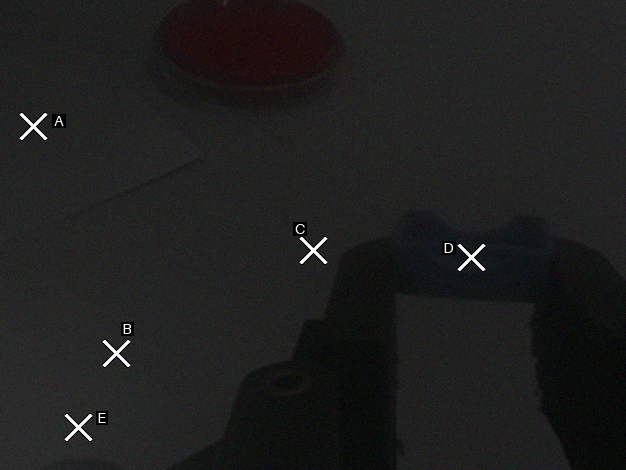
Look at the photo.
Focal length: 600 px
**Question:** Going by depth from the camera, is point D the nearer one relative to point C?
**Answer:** yes

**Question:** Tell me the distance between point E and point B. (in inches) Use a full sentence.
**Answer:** The direct distance between point E and point B works out to 0.9 inches.

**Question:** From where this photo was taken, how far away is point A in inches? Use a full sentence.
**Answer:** The camera sees point A at a depth of 9.4 inches.

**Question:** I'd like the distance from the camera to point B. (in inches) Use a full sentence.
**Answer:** The camera's distance to point B comes out to 6.6 inches.

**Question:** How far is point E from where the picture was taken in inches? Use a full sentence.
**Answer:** Point E lies at roughly 6.0 inches from the camera.

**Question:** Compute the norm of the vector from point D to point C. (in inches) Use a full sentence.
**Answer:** Between point D and point C, the distance is 4.2 inches.

